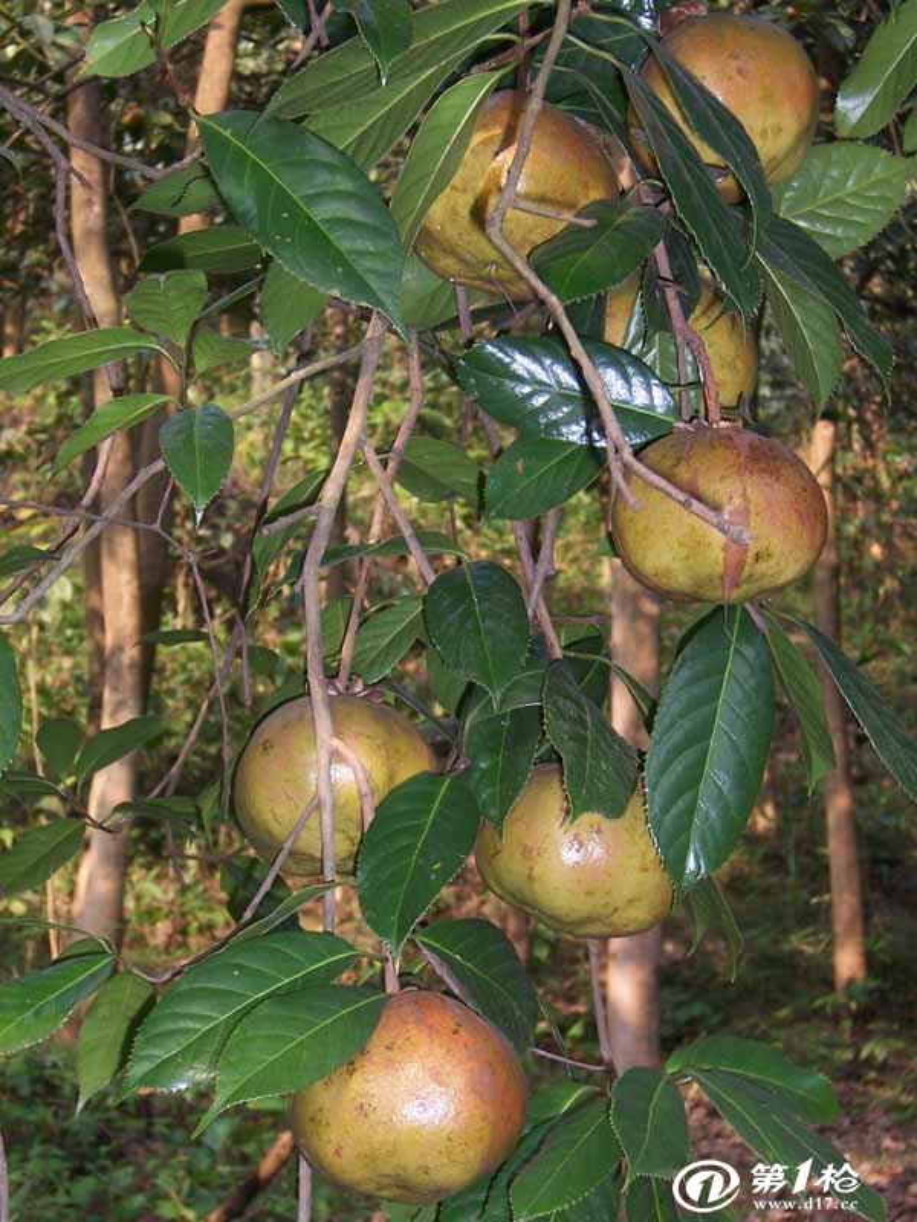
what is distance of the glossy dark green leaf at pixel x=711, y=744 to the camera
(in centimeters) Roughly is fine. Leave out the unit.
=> 90
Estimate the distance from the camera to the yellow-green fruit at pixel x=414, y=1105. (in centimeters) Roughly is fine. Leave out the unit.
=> 81
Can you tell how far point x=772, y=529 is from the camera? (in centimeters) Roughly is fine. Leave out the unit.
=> 84
